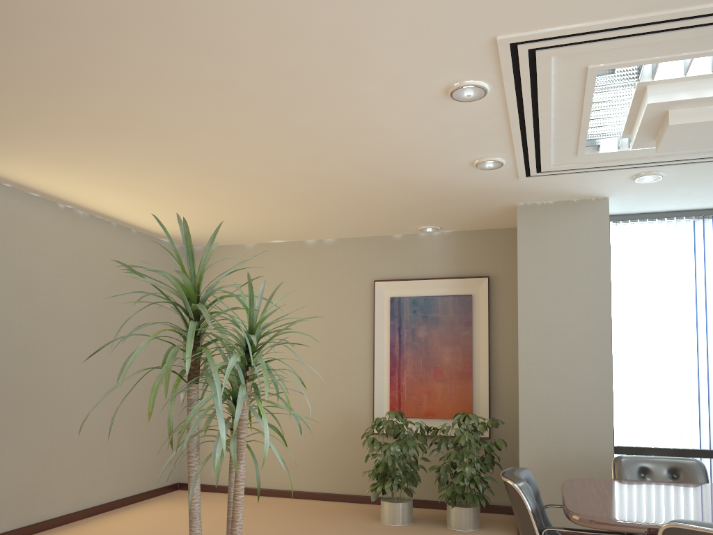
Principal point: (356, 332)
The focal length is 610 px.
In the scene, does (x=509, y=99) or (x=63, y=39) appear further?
(x=509, y=99)

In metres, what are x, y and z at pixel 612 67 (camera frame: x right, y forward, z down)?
(1.31, 3.15, -1.36)

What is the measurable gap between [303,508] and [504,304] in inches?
121

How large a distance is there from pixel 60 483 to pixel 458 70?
5.07m

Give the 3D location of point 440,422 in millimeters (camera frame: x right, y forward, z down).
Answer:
(914, 6692, 977)

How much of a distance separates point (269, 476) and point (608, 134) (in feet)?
16.9

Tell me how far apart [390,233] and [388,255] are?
245 millimetres

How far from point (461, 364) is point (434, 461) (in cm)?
110

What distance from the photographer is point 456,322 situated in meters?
6.69

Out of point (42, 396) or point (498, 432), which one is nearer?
point (42, 396)

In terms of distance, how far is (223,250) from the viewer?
7.67 meters

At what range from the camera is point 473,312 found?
21.9ft

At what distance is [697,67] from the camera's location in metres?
3.25

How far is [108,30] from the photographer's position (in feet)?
9.41

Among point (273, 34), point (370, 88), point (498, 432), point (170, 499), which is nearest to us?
point (273, 34)

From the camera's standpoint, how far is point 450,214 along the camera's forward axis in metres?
6.11

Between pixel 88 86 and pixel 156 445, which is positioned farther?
pixel 156 445

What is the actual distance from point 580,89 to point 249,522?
4.69 m

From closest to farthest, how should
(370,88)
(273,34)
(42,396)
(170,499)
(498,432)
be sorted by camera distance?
(273,34), (370,88), (42,396), (498,432), (170,499)

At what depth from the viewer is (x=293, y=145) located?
169 inches

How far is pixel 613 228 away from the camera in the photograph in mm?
6139

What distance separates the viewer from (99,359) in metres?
6.34

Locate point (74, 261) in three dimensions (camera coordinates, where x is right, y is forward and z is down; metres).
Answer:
(-2.76, 6.01, -0.70)
